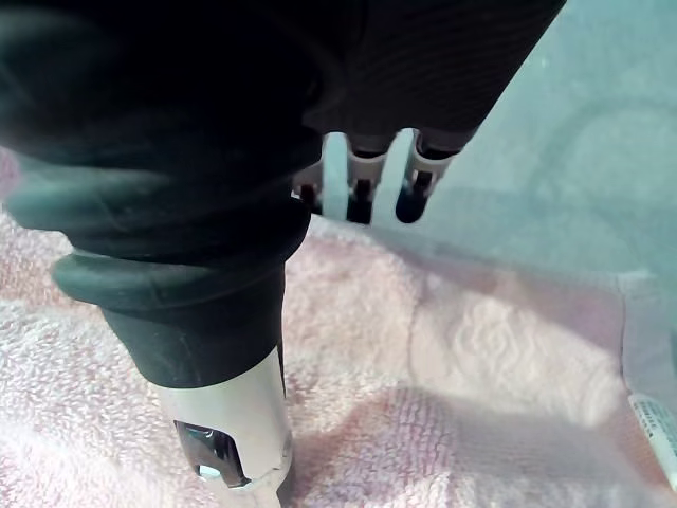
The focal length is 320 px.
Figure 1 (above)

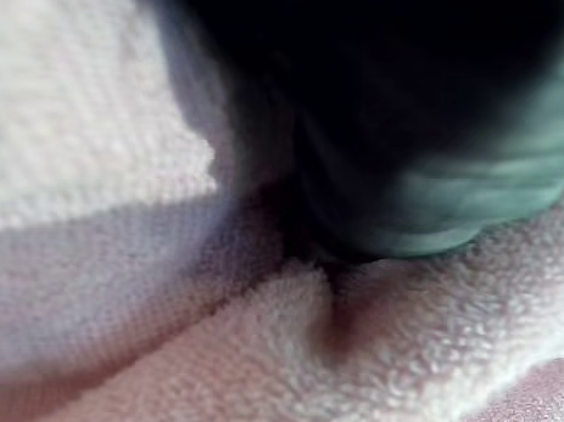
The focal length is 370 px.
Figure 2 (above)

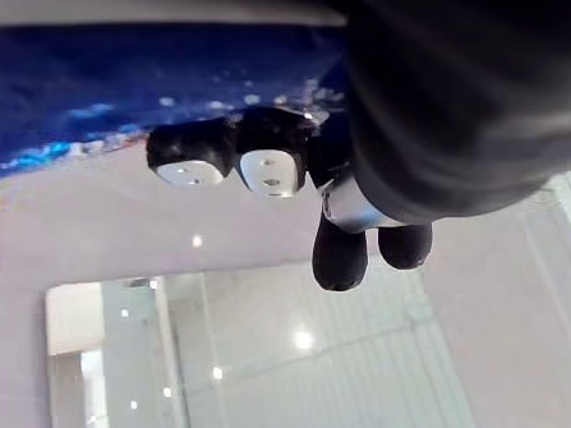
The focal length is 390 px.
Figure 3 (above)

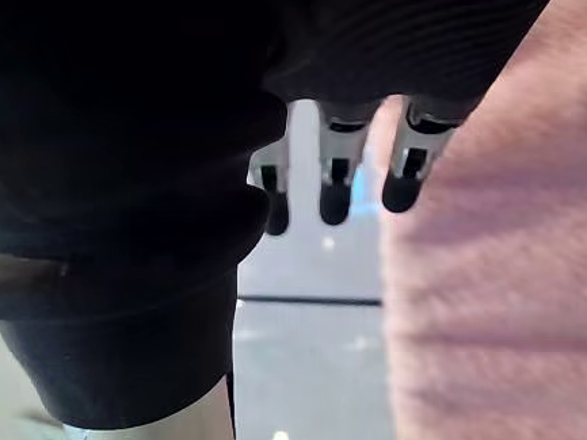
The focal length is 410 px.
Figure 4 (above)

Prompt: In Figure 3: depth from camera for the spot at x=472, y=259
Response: ~29.3 in

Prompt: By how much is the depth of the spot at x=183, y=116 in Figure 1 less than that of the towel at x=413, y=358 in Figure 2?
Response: 1.2 in

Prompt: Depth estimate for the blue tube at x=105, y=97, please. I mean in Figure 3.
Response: ~2.5 in

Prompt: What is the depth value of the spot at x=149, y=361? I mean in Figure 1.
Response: ~2.4 in

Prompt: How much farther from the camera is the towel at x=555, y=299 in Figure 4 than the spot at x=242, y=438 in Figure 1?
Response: 4.8 in

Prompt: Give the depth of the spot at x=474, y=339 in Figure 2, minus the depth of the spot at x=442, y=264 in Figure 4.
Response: -6.6 in

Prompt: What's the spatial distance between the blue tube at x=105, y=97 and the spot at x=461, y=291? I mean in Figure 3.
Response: ~29.7 in

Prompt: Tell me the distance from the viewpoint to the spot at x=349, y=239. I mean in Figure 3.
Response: ~5.0 in

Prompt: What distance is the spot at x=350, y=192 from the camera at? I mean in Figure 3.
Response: ~3.9 in

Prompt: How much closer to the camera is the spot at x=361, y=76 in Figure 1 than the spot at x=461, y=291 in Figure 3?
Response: 25.3 in

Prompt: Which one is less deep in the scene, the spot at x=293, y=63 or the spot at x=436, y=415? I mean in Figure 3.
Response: the spot at x=293, y=63

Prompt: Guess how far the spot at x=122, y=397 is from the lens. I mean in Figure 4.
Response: ~3.0 in

